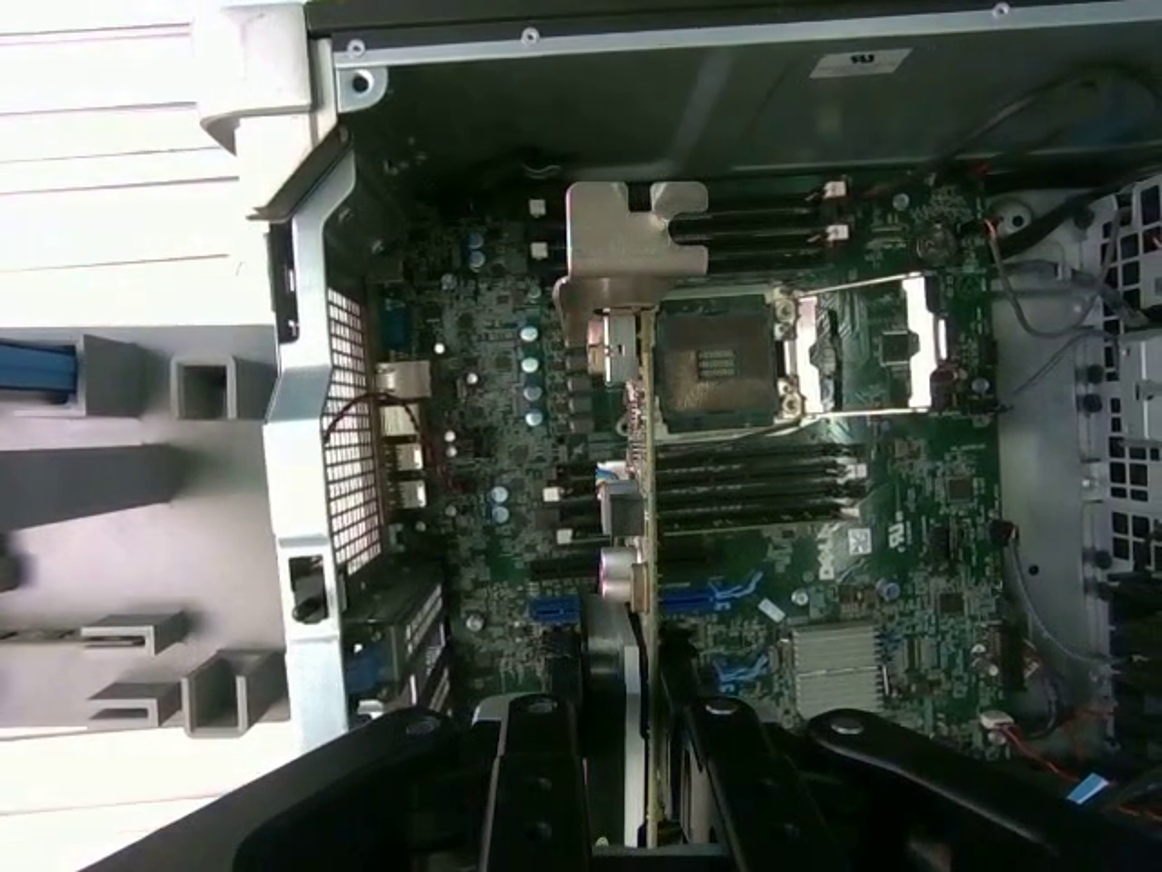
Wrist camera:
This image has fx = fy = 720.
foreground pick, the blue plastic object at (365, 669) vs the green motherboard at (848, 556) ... The blue plastic object
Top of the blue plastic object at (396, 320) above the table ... 2.7 centimeters
